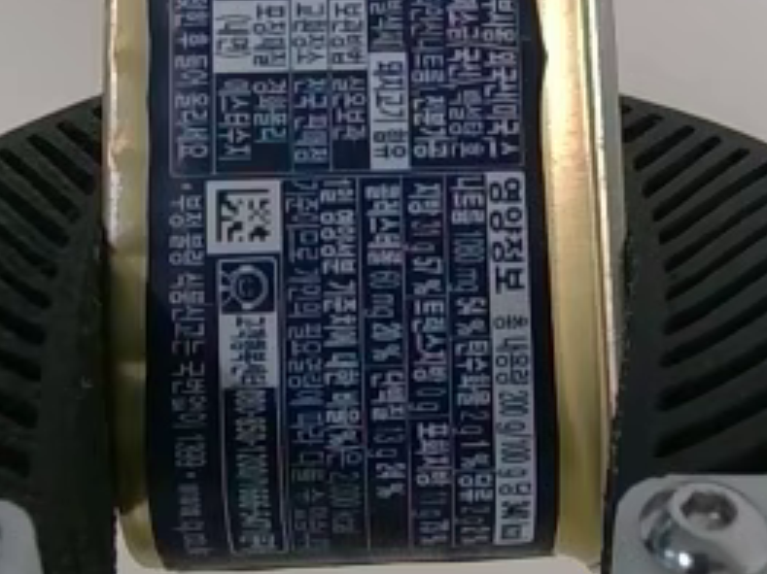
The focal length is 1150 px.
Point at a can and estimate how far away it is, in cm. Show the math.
Location: (366, 164)
Edges: (107, 129), (617, 120)
Size in the image = √((617 - 107)² + (129 - 120)²) = 510 px
Physical size ≈ 4.5 cm
Depth = focal length × physical size / size in the image = 1150 × 4.5 / 510 = 10.1 cm
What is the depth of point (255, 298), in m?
0.099
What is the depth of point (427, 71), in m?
0.102
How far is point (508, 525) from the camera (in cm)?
9.9
